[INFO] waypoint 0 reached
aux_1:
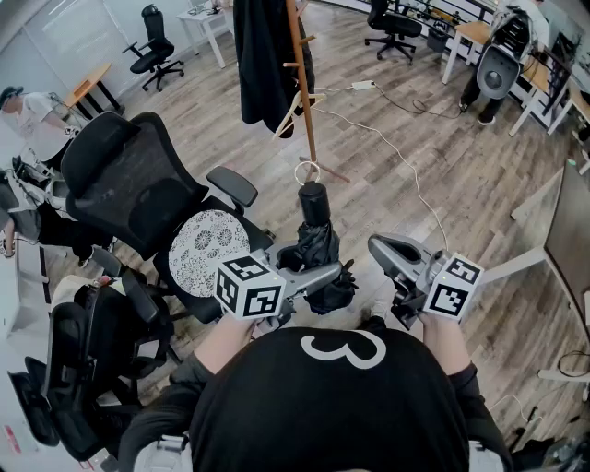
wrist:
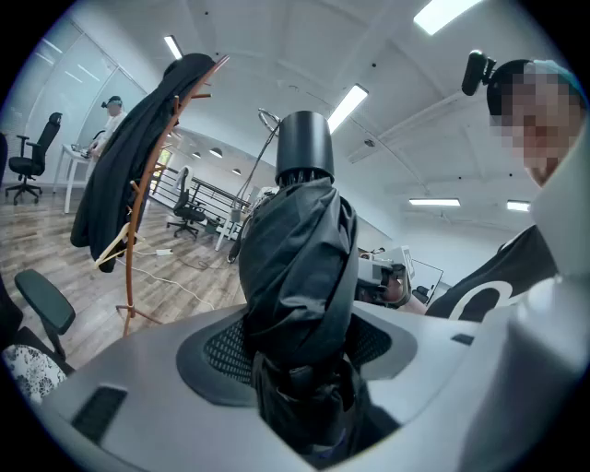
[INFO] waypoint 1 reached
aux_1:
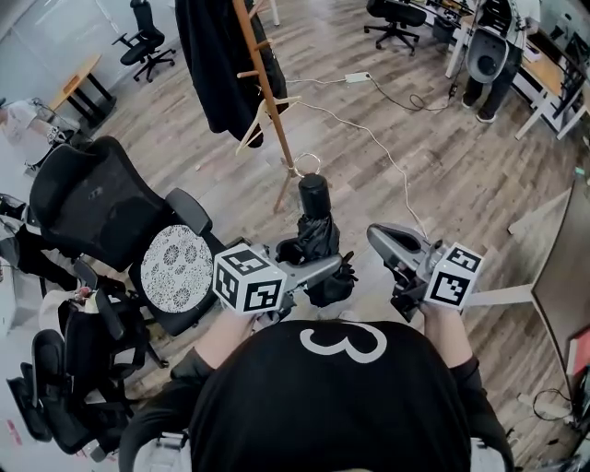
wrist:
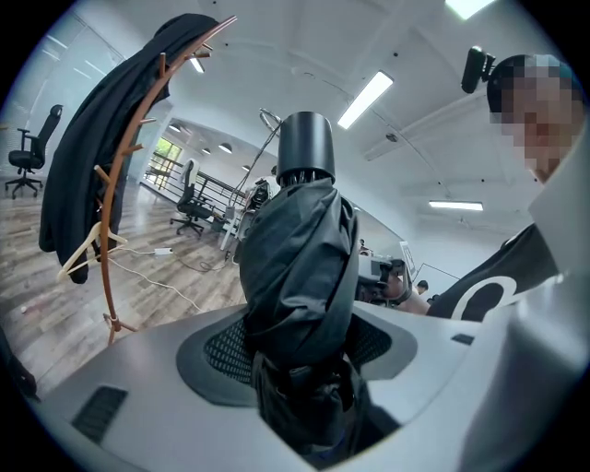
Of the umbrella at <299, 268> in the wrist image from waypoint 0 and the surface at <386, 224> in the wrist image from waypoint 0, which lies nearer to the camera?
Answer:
the umbrella at <299, 268> in the wrist image from waypoint 0
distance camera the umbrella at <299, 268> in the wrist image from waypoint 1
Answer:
approximately 8 cm
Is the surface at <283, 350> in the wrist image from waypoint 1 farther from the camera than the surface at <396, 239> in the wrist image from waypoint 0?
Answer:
no
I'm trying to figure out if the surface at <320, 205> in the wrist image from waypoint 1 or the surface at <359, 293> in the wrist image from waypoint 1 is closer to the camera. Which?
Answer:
the surface at <320, 205> in the wrist image from waypoint 1
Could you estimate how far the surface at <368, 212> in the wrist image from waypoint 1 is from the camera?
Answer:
approximately 362 cm
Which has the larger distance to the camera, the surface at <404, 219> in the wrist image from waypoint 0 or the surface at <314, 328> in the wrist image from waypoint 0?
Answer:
the surface at <404, 219> in the wrist image from waypoint 0
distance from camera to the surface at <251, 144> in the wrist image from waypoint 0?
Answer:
approximately 314 cm
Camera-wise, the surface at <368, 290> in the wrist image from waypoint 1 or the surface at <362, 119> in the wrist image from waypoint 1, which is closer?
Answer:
the surface at <368, 290> in the wrist image from waypoint 1
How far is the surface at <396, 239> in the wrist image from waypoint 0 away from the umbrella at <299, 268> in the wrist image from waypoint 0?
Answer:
approximately 566 cm
